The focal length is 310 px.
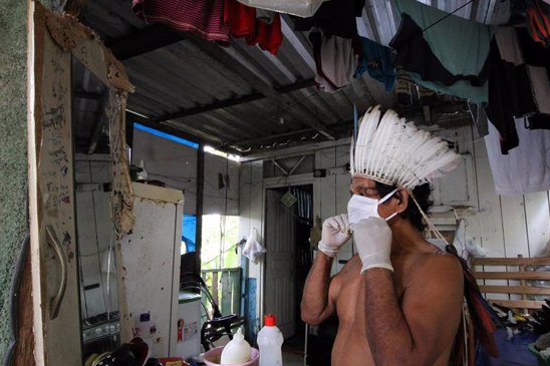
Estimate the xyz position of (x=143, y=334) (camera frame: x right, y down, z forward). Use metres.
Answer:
(-0.71, 0.81, 1.63)

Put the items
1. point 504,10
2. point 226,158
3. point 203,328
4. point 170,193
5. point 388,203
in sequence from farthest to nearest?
point 226,158, point 203,328, point 504,10, point 170,193, point 388,203

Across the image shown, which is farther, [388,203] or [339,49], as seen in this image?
[339,49]

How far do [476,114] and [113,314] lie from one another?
310 cm

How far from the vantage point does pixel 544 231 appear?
4044 mm

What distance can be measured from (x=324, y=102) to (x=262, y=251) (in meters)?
2.75

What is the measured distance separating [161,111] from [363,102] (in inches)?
113

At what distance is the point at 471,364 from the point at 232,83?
11.5 ft

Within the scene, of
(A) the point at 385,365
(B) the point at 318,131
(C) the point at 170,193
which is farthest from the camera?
(B) the point at 318,131

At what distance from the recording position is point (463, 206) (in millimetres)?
4501

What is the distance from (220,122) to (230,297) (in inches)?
121

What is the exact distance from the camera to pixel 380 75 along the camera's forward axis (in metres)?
2.46

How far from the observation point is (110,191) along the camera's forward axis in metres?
1.51

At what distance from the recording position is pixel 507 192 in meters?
3.00

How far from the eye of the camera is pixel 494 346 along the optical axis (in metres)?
1.27

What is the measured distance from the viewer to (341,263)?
508 centimetres

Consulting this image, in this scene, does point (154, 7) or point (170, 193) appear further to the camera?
point (170, 193)

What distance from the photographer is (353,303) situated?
4.57 ft

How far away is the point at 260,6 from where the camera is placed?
126 cm

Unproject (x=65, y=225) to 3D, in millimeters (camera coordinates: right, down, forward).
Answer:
(-749, 152, 1098)

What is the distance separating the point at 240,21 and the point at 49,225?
1.36 metres

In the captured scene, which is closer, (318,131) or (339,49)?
(339,49)

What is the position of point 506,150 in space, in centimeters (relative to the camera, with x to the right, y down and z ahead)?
(167, -23, 234)
